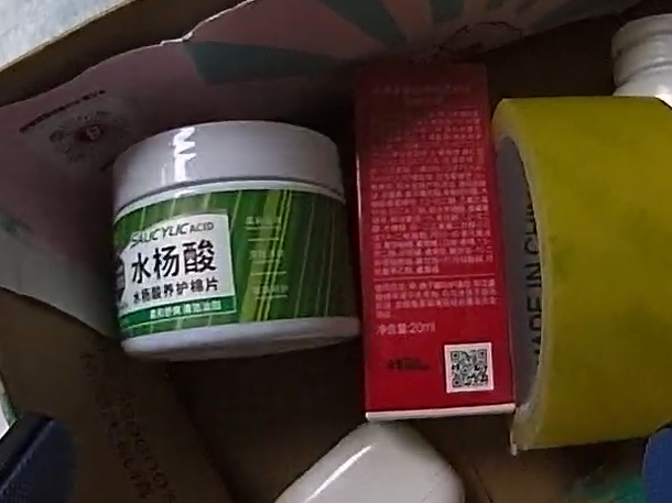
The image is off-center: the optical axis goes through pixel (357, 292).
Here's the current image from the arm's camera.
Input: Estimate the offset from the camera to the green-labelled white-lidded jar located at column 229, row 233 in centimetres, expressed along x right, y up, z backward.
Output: (-3.2, -0.1, -16.2)
